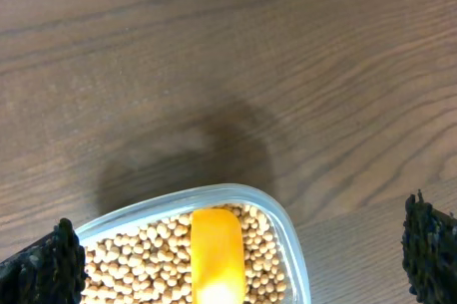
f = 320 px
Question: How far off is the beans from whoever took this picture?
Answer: About 21.0 cm

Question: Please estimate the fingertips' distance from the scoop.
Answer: About 9.8 cm

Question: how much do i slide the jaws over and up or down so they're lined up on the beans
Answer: Left: 5.7 cm, then down: 9.5 cm

